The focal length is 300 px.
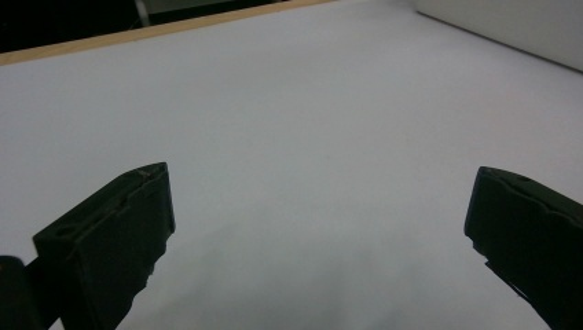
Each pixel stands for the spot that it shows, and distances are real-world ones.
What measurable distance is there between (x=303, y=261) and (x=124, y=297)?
10.5 cm

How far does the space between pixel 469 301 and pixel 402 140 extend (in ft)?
0.397

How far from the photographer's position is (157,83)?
288 millimetres

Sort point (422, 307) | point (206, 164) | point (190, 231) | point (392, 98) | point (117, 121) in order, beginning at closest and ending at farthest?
point (422, 307) < point (190, 231) < point (206, 164) < point (117, 121) < point (392, 98)

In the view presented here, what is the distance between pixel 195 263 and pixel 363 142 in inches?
5.72

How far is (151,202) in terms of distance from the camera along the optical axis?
0.075 meters

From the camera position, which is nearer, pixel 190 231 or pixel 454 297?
pixel 454 297

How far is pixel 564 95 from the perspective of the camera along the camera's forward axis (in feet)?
0.921

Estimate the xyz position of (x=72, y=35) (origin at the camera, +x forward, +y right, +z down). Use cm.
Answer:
(176.3, -130.7, -77.7)

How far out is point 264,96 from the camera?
0.891 ft

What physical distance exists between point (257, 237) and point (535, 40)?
37.7 cm

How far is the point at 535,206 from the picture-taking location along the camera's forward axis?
68 millimetres

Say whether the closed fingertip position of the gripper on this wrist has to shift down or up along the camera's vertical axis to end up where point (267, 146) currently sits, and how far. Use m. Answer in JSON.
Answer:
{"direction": "up", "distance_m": 0.022}

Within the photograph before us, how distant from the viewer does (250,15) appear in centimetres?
46.7

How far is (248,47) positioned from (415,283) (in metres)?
0.301

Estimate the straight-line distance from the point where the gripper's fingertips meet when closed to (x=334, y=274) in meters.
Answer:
0.065

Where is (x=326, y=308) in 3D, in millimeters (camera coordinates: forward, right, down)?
(142, 17, 68)

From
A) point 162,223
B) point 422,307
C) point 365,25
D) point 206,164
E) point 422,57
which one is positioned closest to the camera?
point 162,223

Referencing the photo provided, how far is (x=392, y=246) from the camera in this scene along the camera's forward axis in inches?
6.53

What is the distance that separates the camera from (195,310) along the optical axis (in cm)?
14.1

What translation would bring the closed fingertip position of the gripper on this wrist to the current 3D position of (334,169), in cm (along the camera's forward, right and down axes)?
(9.4, 2.0, -0.4)

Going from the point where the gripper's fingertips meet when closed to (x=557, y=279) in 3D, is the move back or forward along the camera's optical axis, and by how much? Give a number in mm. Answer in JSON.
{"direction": "back", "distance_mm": 49}

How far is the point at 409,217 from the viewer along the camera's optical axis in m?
0.179

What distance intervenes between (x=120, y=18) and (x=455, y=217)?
7.309 feet

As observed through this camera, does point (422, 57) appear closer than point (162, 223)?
No

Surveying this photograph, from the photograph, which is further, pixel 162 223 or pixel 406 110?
pixel 406 110

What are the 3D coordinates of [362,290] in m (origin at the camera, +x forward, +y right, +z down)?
(0.148, 0.035, 0.062)
